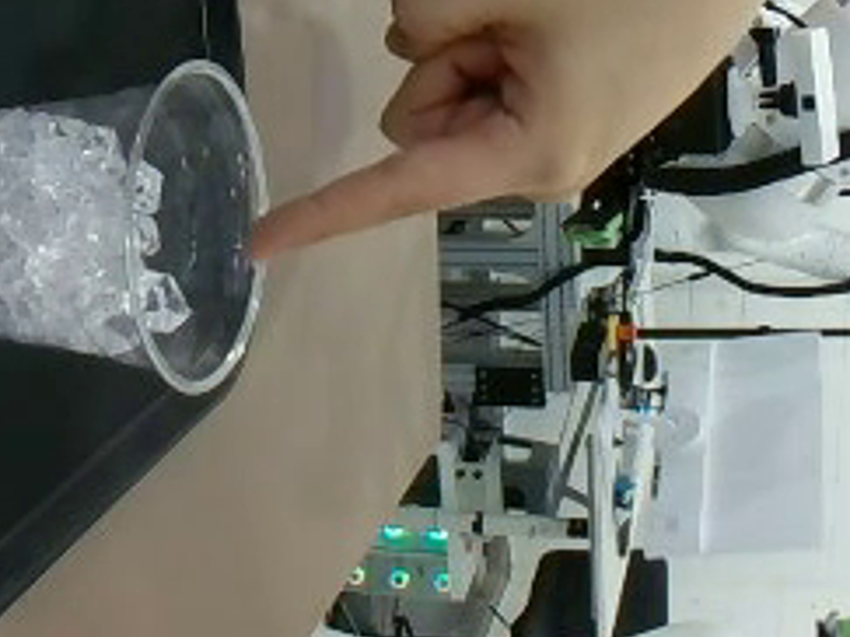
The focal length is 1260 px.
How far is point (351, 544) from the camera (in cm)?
84.2
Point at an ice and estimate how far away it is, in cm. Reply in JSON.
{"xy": [1, 222], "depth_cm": 32.0}
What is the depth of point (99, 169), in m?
0.323
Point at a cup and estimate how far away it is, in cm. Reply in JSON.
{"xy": [78, 225], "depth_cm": 31.9}
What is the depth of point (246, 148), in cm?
37.1
